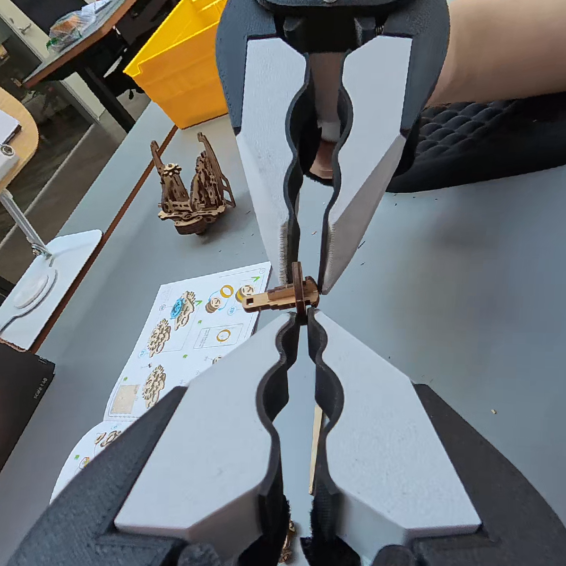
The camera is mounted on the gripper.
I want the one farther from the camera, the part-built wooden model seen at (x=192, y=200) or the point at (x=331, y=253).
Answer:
part-built wooden model seen at (x=192, y=200)
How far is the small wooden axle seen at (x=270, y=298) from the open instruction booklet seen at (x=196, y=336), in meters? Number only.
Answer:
0.216
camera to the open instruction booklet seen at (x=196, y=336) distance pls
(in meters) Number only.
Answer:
0.342
